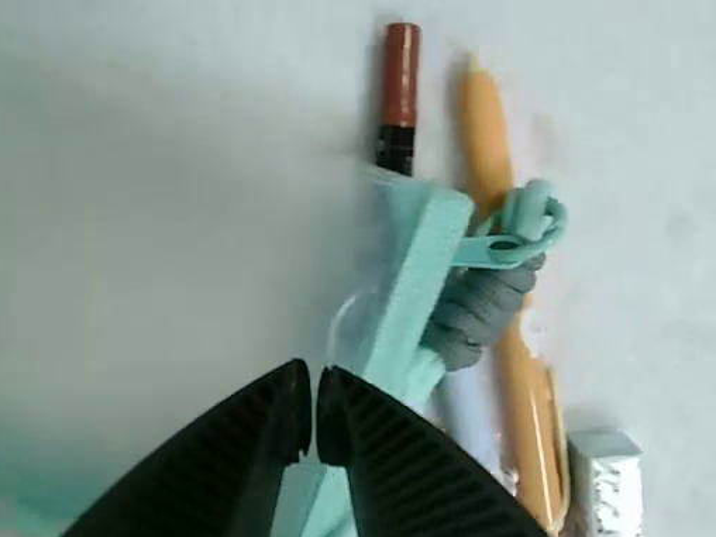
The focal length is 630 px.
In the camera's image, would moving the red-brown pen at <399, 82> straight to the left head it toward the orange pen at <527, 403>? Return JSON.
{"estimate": "no"}

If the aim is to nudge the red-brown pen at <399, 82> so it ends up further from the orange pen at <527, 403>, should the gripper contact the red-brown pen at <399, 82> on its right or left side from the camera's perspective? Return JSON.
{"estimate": "right"}

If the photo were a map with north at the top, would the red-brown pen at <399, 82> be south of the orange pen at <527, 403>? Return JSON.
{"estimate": "no"}

